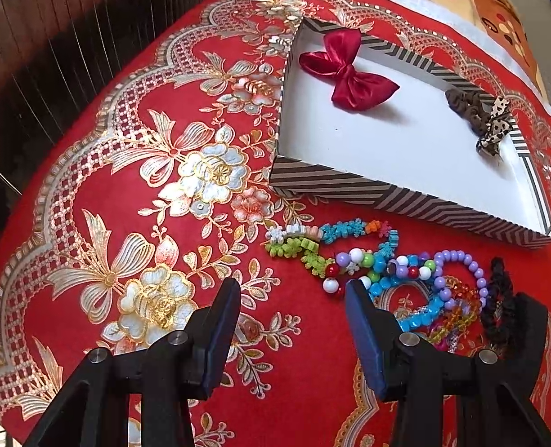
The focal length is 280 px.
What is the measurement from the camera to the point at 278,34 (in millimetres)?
292

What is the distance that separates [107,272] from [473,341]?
0.286m

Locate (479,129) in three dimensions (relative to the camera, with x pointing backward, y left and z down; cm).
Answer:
(-26.9, -25.9, -12.1)

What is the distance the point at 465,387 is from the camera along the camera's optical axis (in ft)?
0.193

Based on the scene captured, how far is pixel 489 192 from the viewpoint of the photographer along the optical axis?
0.242m

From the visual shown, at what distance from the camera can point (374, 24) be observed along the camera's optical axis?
0.327m

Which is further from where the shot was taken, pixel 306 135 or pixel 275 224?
pixel 306 135

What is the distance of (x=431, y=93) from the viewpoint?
0.294m

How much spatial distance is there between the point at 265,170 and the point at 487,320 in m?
0.228

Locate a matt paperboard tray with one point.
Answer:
[407,201]

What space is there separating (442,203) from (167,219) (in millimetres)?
196

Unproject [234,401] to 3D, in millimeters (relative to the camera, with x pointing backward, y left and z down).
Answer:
(-141, 26, 107)

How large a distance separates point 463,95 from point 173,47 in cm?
37.5

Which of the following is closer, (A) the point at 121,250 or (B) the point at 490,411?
(B) the point at 490,411

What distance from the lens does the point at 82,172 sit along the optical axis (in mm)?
182

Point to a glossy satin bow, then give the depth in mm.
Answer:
[347, 73], 243 mm

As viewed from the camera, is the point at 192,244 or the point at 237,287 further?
the point at 192,244

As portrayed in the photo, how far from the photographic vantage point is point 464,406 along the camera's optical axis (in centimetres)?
5.5

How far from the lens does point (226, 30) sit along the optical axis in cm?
28.2

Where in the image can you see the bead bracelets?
(368, 265)
